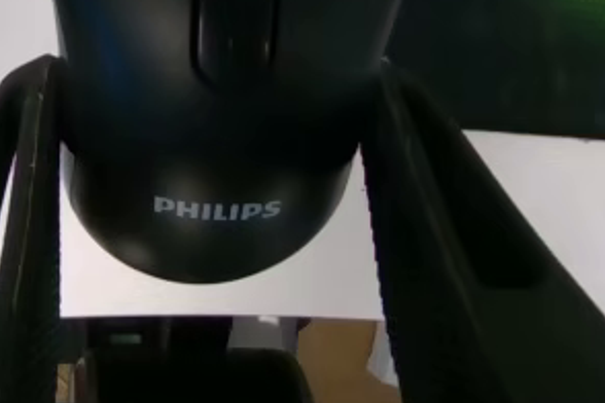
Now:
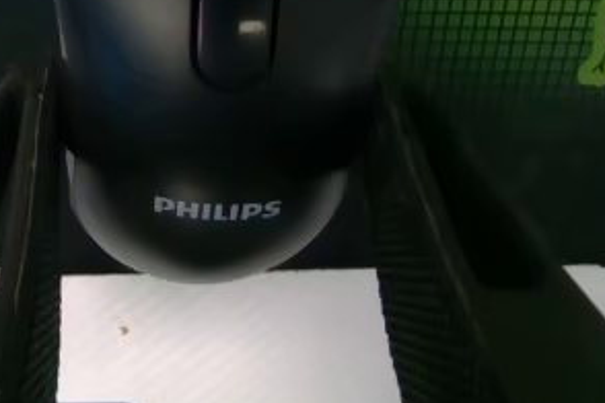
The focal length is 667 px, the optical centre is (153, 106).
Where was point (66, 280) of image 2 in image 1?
hidden
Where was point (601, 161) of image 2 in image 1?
out of view
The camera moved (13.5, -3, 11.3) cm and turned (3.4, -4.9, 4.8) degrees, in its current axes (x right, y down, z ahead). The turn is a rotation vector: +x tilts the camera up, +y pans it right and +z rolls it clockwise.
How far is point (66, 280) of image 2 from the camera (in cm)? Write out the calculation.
In image 1: hidden, so can't triangulate
Estimated depth ≈ 17.9 cm
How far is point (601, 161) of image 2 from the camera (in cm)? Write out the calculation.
In image 1: out of view, so can't triangulate
Estimated depth ≈ 17.7 cm
